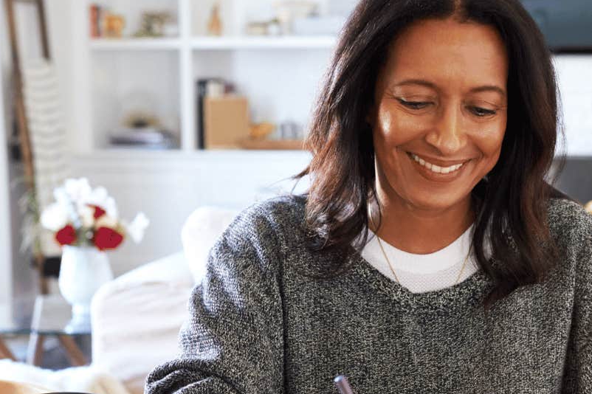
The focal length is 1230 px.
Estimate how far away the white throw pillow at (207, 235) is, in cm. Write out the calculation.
Opposite edges: (235, 209), (195, 281)
Physical size ≈ 18.1 cm
Size in pixels = √((235 − 195)² + (281 − 209)²) = 82 px
Distance from the camera = focal length × physical size ÷ size in pixels = 1230 × 18.1 ÷ 82 = 271.5 cm
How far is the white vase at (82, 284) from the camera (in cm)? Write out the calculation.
Opposite edges: (87, 247), (83, 333)
Physical size ≈ 25.2 cm
Size in pixels = √((87 − 83)² + (333 − 247)²) = 86 px
Distance from the camera = focal length × physical size ÷ size in pixels = 1230 × 25.2 ÷ 86 = 360.4 cm
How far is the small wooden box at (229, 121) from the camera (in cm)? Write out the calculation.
Opposite edges: (226, 94), (226, 149)
Physical size ≈ 26.0 cm
Size in pixels = 149 − 94 = 55 px
Distance from the camera = focal length × physical size ÷ size in pixels = 1230 × 26.0 ÷ 55 = 581.5 cm
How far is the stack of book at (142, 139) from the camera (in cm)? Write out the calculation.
Opposite edges: (108, 137), (175, 139)
Physical size ≈ 32.1 cm
Size in pixels = √((175 − 108)² + (139 − 137)²) = 67 px
Distance from the camera = focal length × physical size ÷ size in pixels = 1230 × 32.1 ÷ 67 = 589.3 cm
